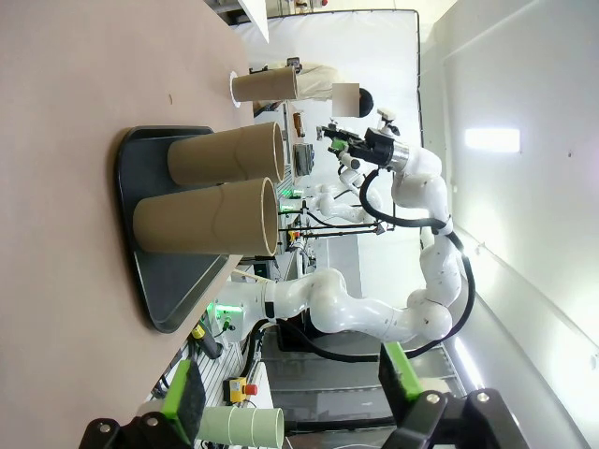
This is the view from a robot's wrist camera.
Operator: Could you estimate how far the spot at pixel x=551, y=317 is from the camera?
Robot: 186.1 cm.
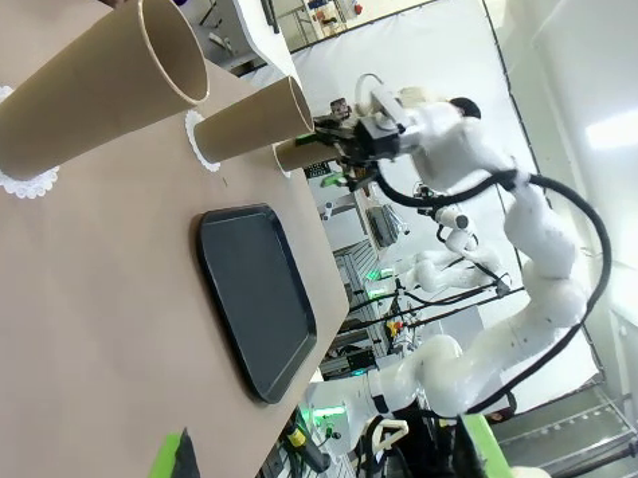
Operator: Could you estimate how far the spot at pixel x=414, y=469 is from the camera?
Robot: 303.2 cm.
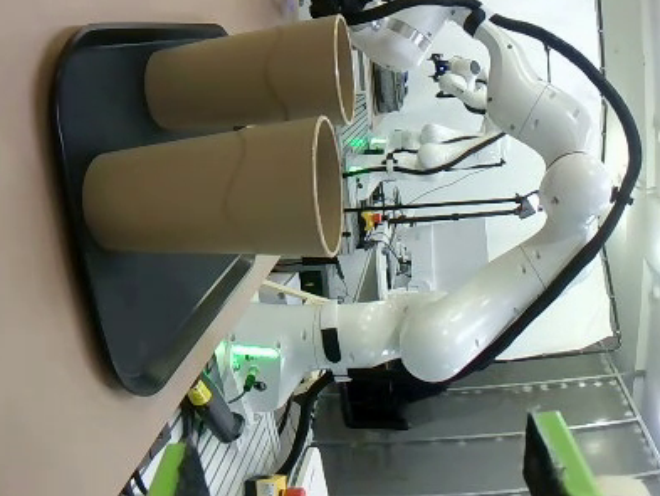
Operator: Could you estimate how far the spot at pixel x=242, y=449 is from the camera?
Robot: 98.9 cm.
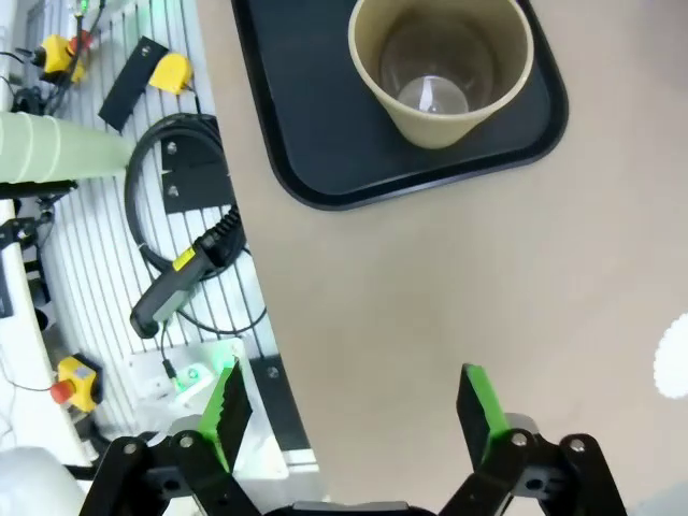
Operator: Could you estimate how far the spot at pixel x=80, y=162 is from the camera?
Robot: 42.6 cm.
